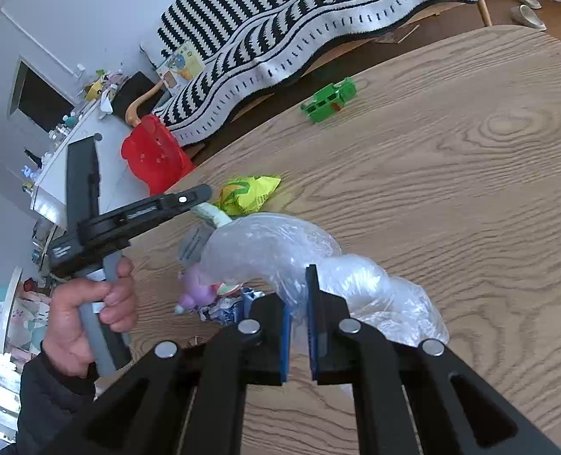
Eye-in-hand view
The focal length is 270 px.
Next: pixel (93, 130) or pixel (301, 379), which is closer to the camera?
Pixel (301, 379).
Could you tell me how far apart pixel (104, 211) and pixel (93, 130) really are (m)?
0.553 m.
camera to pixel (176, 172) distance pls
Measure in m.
1.082 m.
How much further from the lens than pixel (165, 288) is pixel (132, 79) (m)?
0.979 m.
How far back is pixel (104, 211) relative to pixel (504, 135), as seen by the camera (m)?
1.148 m.
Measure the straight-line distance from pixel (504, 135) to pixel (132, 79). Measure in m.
1.938 m.
